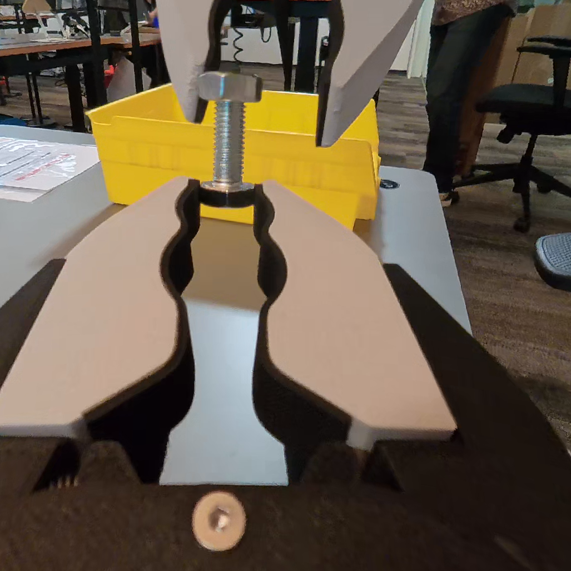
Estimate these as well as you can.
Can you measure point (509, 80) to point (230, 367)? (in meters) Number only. 4.238
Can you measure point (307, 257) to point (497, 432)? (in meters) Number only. 0.044
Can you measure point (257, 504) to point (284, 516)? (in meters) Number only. 0.003
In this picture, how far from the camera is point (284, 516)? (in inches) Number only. 2.2
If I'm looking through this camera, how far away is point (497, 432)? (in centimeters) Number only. 7.1
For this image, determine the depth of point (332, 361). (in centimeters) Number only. 7.8
